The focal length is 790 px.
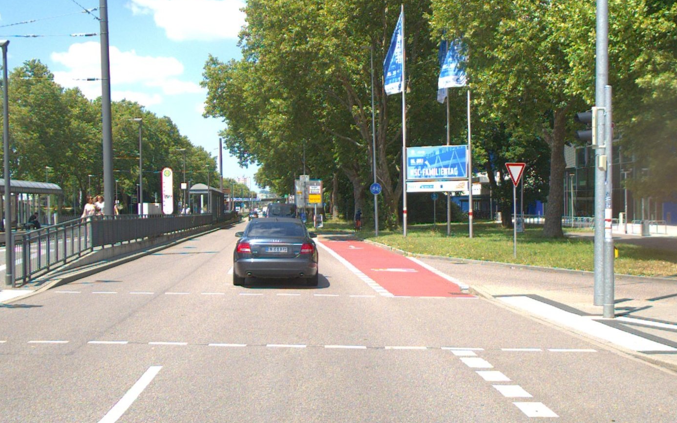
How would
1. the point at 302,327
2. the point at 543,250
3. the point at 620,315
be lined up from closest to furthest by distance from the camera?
the point at 302,327 → the point at 620,315 → the point at 543,250

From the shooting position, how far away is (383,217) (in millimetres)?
49833

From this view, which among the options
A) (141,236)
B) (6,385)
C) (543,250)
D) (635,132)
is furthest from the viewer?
(141,236)

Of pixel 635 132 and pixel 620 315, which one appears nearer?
pixel 620 315

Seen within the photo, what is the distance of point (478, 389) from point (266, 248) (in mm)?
9415

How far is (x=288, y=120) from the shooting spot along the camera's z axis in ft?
157

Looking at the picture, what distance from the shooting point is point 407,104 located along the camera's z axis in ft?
156

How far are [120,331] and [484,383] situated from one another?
4839 millimetres

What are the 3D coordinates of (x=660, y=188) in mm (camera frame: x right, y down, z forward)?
(9257, -634, 22679)

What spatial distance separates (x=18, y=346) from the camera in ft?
28.8

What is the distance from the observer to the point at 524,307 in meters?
13.5

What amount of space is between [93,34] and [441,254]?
13812mm

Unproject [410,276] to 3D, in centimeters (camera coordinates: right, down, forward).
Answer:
(179, 154, 1963)

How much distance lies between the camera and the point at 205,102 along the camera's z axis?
6622cm

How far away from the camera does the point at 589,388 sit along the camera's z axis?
7.08m

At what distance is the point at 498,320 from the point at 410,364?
3695 millimetres

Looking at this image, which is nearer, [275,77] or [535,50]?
[535,50]

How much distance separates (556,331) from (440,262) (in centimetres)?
1450

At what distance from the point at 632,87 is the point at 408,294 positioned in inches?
437

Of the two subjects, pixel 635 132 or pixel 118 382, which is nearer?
pixel 118 382

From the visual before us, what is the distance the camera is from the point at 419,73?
4563cm

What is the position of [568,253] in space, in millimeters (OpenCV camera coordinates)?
(7442, 1294, 25451)

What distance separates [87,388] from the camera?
6672mm
